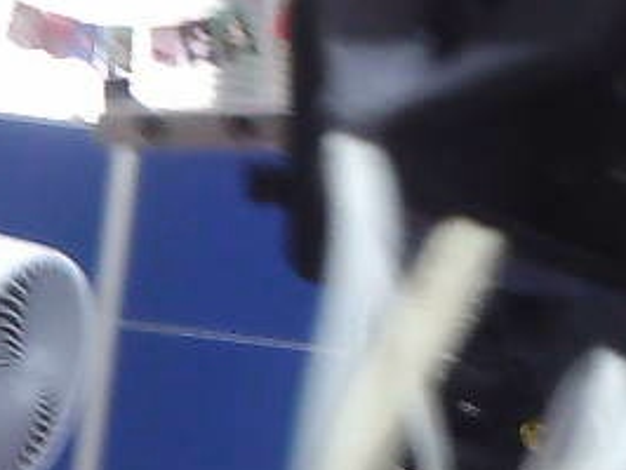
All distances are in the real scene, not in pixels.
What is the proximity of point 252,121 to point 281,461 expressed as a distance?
7.283ft

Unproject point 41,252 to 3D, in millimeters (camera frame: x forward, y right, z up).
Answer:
(811, -200, -13)

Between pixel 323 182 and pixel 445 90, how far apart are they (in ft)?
0.17

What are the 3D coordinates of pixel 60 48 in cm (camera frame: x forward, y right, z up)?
(421.9, -96.1, 71.4)

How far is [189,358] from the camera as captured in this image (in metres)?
2.39

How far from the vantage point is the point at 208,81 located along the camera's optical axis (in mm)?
4223

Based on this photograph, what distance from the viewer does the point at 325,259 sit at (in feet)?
0.68

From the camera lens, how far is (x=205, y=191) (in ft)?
8.06

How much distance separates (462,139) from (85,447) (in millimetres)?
2316

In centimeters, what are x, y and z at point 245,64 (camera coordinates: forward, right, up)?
(423.4, -25.9, 66.7)

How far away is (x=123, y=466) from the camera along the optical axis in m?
2.36

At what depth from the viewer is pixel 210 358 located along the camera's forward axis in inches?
94.17

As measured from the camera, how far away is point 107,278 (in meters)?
2.43

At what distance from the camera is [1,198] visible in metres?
2.48

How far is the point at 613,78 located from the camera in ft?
0.60
